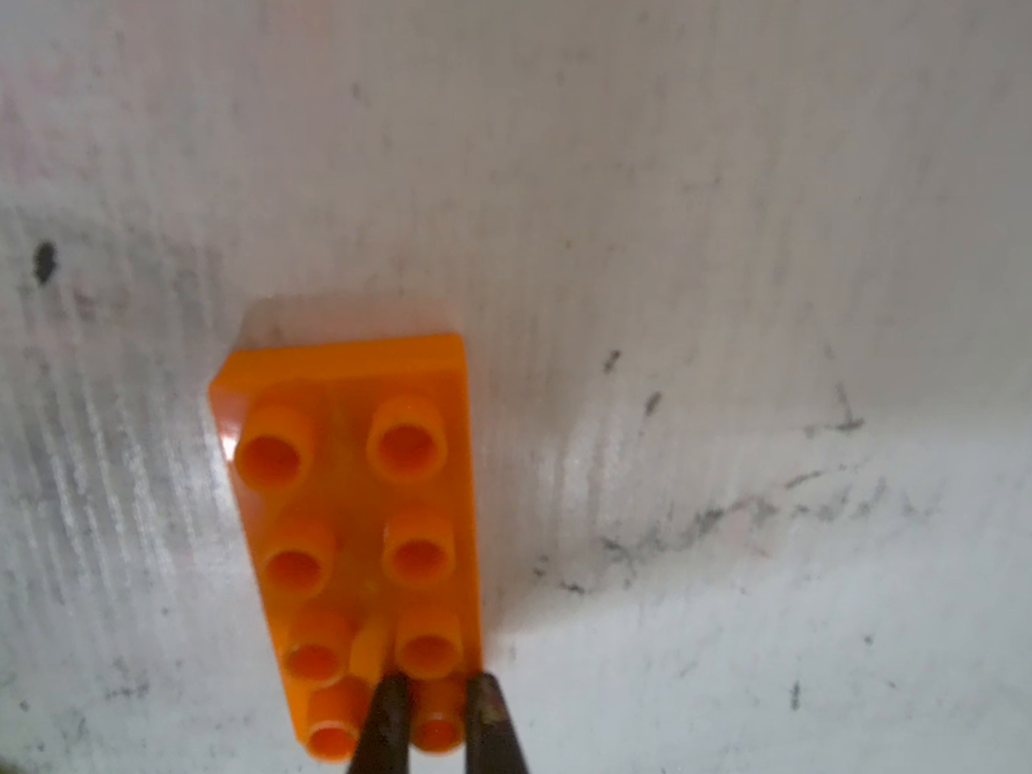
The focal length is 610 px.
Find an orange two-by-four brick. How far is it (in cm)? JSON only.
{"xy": [343, 423], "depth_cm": 7.9}
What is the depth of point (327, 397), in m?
0.078
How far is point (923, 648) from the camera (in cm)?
11.9
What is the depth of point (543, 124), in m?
0.077
